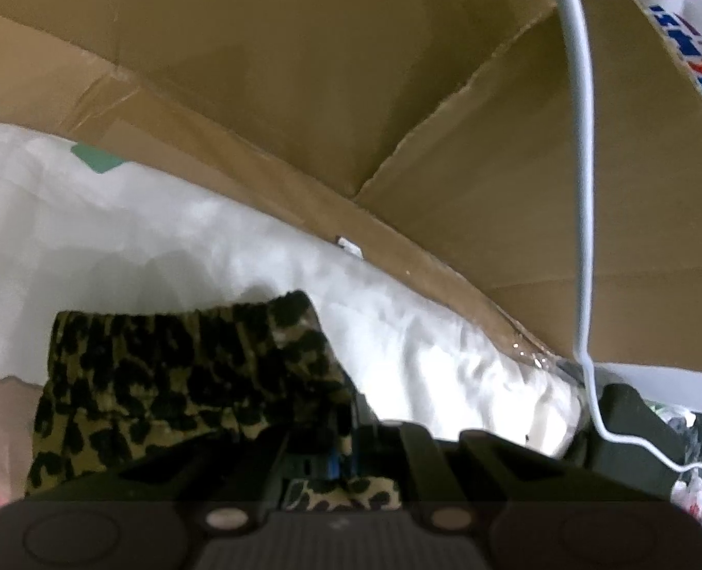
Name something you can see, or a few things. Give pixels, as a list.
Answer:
- bag (694,50)

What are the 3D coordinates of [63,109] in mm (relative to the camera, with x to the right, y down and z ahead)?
(-208, -134, 192)

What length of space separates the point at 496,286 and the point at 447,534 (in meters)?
0.233

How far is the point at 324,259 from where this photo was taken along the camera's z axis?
23.1 centimetres

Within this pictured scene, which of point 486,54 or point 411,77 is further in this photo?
point 411,77

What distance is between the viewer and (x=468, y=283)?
0.882ft

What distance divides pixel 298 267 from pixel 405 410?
0.379 feet

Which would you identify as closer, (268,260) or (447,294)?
(268,260)

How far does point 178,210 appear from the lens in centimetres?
20.5

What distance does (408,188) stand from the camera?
0.221 meters

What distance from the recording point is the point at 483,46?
0.138m

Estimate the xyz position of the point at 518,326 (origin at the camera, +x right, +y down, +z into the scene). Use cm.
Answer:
(13.3, 3.2, 27.7)

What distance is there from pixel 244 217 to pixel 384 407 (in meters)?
0.149

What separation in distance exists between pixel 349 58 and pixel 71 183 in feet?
0.595

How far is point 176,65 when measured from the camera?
0.211 meters

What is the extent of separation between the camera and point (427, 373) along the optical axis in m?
0.245

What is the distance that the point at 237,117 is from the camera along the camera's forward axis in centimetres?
23.5

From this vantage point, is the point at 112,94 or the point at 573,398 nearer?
the point at 112,94
